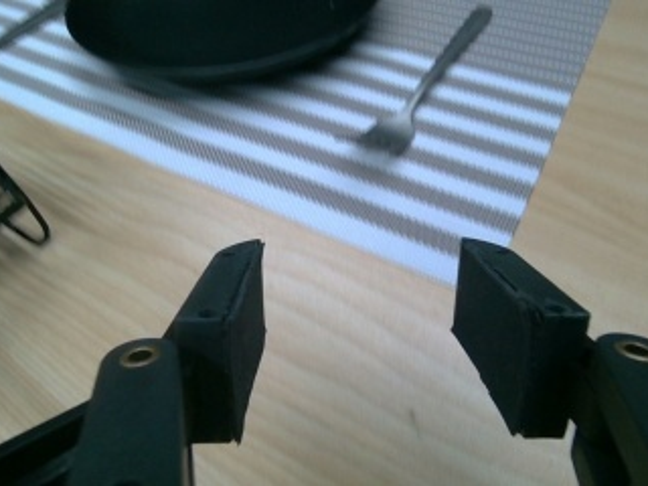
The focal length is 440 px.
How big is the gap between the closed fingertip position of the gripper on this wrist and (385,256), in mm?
82

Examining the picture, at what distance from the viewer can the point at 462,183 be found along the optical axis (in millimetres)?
214

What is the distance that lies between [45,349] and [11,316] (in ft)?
0.08

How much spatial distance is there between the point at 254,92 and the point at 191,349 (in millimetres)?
224

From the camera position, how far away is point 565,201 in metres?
0.20

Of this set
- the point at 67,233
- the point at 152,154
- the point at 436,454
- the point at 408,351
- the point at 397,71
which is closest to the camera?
the point at 436,454

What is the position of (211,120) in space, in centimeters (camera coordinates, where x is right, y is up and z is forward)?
(-6.4, 7.0, 25.2)

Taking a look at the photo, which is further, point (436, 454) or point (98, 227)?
point (98, 227)

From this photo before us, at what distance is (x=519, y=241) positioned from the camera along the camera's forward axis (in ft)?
0.63

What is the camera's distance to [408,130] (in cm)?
23.7

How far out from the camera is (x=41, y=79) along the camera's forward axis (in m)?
0.29

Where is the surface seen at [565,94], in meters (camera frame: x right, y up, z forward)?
(0.138, 0.085, 0.248)

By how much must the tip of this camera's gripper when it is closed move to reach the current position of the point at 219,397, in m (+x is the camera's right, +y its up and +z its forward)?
(-0.026, -0.019, -0.040)

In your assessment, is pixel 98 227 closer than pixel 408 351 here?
No

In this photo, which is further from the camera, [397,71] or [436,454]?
[397,71]

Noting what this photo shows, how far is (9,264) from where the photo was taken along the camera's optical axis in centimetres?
20.2

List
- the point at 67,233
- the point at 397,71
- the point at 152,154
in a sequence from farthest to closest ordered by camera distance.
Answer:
the point at 397,71 > the point at 152,154 > the point at 67,233

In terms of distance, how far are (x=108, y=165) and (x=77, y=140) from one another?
3.2 cm

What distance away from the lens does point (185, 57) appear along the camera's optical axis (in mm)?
276

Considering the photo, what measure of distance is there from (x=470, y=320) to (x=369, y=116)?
0.17 meters

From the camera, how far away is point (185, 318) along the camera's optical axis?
2.73 inches

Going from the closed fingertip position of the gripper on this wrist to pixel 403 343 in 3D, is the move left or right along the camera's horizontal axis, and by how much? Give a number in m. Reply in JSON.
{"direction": "right", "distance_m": 0.022}

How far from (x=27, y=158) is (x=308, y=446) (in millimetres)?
218

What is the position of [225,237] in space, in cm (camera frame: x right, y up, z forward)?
(-4.5, 0.2, 20.4)

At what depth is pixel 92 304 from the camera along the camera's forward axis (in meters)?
0.19

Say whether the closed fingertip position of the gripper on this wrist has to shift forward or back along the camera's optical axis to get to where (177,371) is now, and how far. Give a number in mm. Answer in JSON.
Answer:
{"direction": "back", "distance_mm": 51}

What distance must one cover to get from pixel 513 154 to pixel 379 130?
0.229ft
